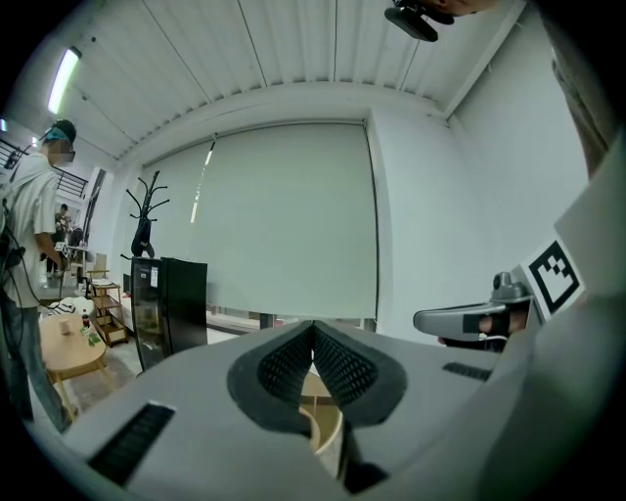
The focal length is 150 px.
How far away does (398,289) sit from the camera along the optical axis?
86.8 centimetres

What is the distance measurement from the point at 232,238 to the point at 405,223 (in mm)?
1373

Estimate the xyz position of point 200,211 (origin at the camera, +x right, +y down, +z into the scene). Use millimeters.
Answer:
(-1139, -383, 1249)

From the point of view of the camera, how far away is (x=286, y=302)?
3.590 ft

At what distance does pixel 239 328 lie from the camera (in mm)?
1221

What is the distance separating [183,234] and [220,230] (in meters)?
0.500

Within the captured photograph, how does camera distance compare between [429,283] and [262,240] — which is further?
[262,240]

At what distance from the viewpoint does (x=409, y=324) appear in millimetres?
834

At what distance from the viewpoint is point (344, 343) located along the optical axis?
7.2 centimetres

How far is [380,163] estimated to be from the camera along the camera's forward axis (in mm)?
1063

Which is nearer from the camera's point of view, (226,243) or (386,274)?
(386,274)

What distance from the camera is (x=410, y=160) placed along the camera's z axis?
98.9 centimetres

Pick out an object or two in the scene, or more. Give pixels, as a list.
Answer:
- person (34, 226)
- black cabinet (167, 303)
- coat rack (145, 211)

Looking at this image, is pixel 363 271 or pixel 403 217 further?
pixel 363 271

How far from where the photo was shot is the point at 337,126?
128.8 cm

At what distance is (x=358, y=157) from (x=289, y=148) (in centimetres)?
67.8

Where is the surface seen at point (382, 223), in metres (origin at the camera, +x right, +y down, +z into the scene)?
(0.534, -0.203, 1.065)

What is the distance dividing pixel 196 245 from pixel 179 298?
706 mm
